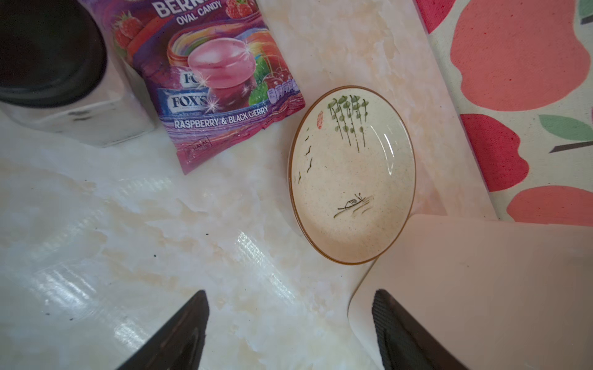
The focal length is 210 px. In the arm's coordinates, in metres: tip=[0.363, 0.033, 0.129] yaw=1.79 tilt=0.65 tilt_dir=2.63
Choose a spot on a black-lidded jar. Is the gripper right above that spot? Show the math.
Black-lidded jar: at (51, 63)
Where the gripper would land: (239, 238)
Gap right in the image ≈ -0.082 m
Gap up in the image ≈ 0.086 m
Image right, in the arm's axes = (cos(yaw), sin(yaw)) = (cos(1.79), sin(1.79)) = (-0.217, 0.976)
Image up, in the arm's axes = (-sin(yaw), cos(yaw)) = (-0.976, -0.217)
Move = gap right * image right + gap up * image up = -0.082 * (-0.217, 0.976) + 0.086 * (-0.976, -0.217) = (-0.066, -0.099) m
Goal = tip + move = (0.363, 0.033) + (-0.066, -0.099) = (0.297, -0.066) m
Length of the move = sqrt((-0.066)^2 + (-0.099)^2) = 0.119 m
Lined up (within 0.02 m)? 0.119 >= 0.02, so no
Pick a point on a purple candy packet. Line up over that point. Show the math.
Purple candy packet: at (221, 80)
Where the gripper would land: (239, 238)
Gap right in the image ≈ -0.020 m
Gap up in the image ≈ 0.122 m
Image right, in the arm's axes = (cos(yaw), sin(yaw)) = (cos(1.79), sin(1.79)) = (-0.217, 0.976)
Image up, in the arm's axes = (-sin(yaw), cos(yaw)) = (-0.976, -0.217)
Move = gap right * image right + gap up * image up = -0.020 * (-0.217, 0.976) + 0.122 * (-0.976, -0.217) = (-0.115, -0.046) m
Goal = tip + move = (0.363, 0.033) + (-0.115, -0.046) = (0.248, -0.013) m
Length of the move = sqrt((-0.115)^2 + (-0.046)^2) = 0.124 m
Already lined up (within 0.02 m)? 0.124 >= 0.02, so no
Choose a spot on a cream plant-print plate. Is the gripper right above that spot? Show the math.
Cream plant-print plate: at (351, 176)
Where the gripper would land: (239, 238)
Gap right in the image ≈ 0.131 m
Gap up in the image ≈ 0.056 m
Image right, in the arm's axes = (cos(yaw), sin(yaw)) = (cos(1.79), sin(1.79)) = (-0.217, 0.976)
Image up, in the arm's axes = (-sin(yaw), cos(yaw)) = (-0.976, -0.217)
Move = gap right * image right + gap up * image up = 0.131 * (-0.217, 0.976) + 0.056 * (-0.976, -0.217) = (-0.083, 0.116) m
Goal = tip + move = (0.363, 0.033) + (-0.083, 0.116) = (0.280, 0.149) m
Length of the move = sqrt((-0.083)^2 + 0.116^2) = 0.143 m
Lined up (within 0.02 m)? 0.143 >= 0.02, so no
